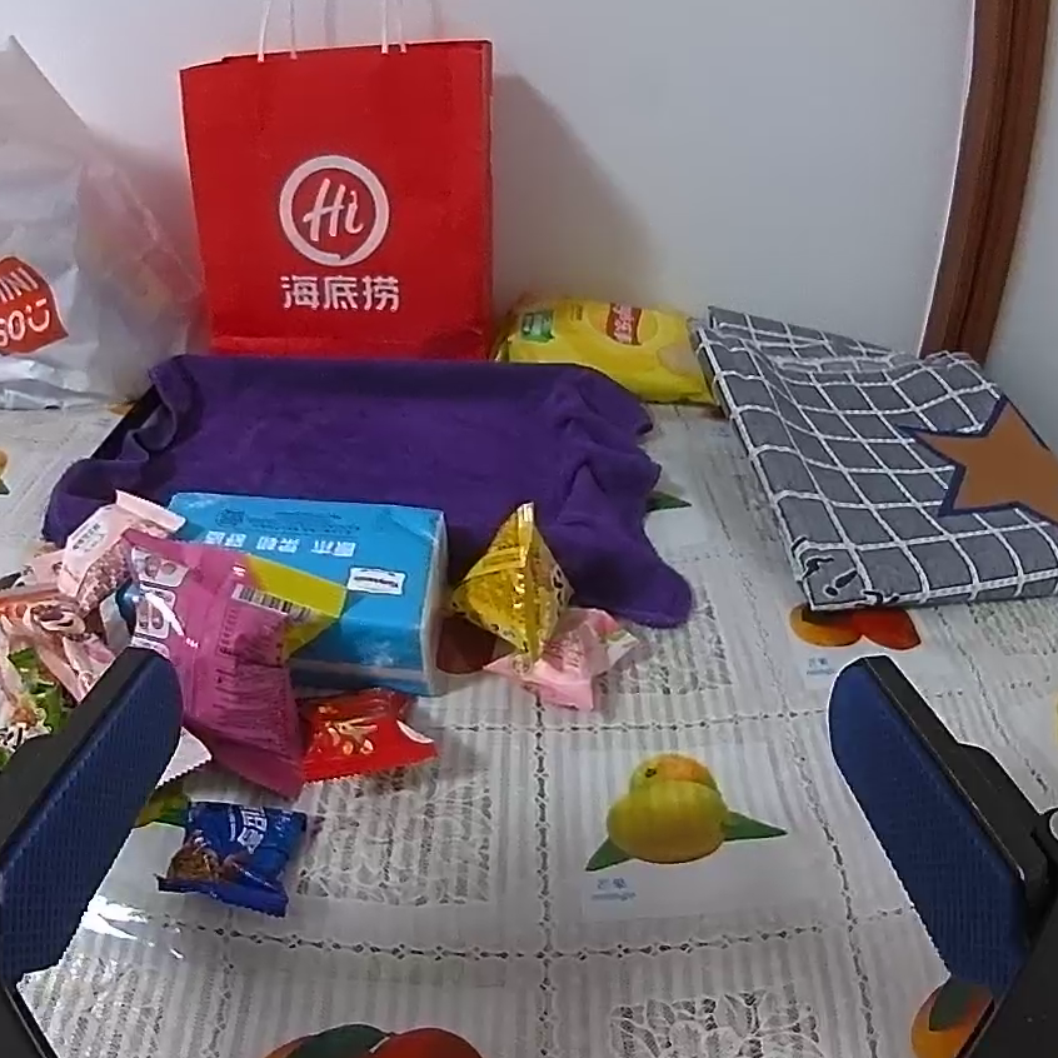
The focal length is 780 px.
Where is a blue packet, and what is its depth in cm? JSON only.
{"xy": [235, 853], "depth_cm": 25.4}
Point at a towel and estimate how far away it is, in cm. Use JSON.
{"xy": [464, 440], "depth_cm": 55.1}
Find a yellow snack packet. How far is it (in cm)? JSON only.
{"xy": [513, 593], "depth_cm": 34.8}
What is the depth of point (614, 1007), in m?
0.22
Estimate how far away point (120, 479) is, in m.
0.47
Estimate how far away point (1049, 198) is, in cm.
52.3
